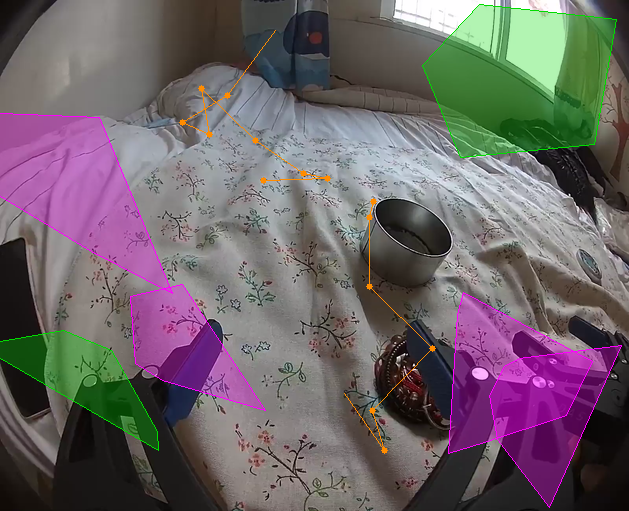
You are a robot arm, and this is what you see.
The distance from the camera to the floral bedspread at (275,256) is 26 cm.
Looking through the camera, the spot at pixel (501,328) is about 21 cm away.
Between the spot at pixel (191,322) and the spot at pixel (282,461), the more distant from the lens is the spot at pixel (191,322).
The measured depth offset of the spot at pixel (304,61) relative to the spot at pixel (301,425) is 55 cm.
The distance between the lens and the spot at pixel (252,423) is 14 cm.
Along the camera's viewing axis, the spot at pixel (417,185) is 40 cm out.
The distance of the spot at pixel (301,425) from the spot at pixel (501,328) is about 25 cm.
